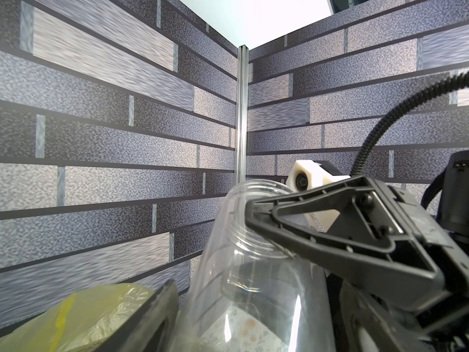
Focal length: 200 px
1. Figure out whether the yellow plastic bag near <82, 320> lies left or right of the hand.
Left
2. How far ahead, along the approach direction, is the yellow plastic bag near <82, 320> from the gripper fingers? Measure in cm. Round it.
4 cm
